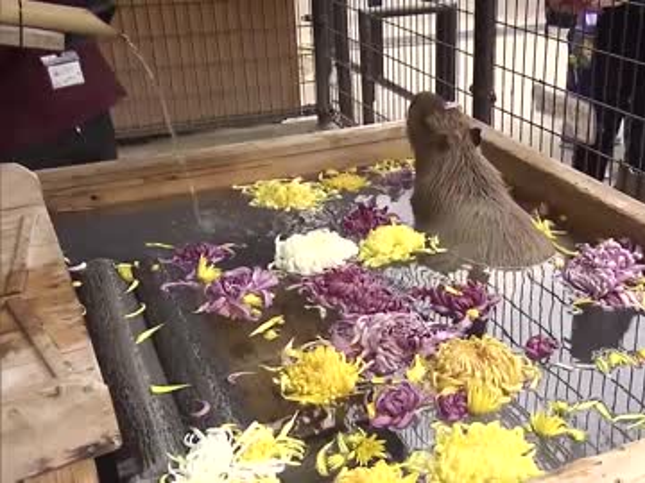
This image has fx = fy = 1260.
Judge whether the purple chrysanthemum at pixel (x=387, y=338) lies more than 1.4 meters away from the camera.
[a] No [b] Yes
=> b
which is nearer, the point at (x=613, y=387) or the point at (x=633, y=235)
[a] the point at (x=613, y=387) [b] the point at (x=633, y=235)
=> a
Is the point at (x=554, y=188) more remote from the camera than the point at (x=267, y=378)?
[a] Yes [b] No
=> a
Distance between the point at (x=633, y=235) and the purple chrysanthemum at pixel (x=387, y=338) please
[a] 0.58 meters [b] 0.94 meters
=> a
